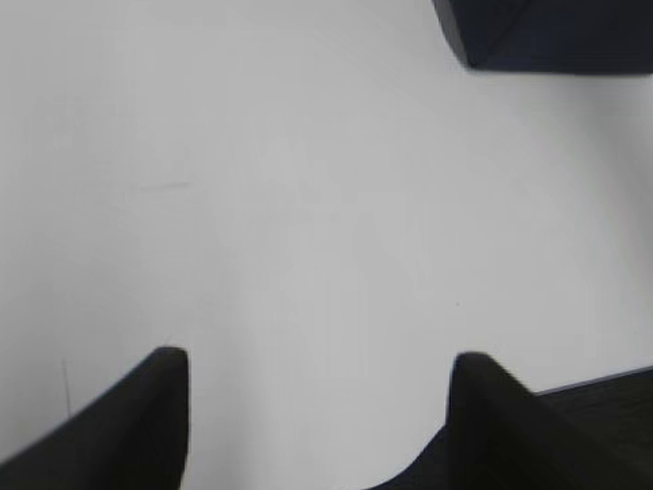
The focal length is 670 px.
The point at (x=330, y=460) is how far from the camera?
Roughly 32 centimetres.

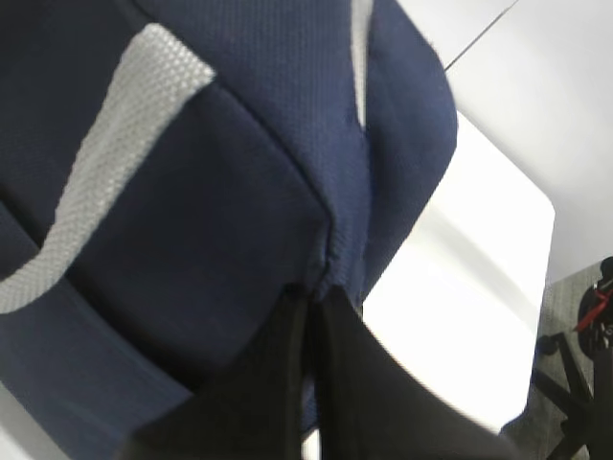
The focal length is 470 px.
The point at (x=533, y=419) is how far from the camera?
Roughly 141 centimetres.

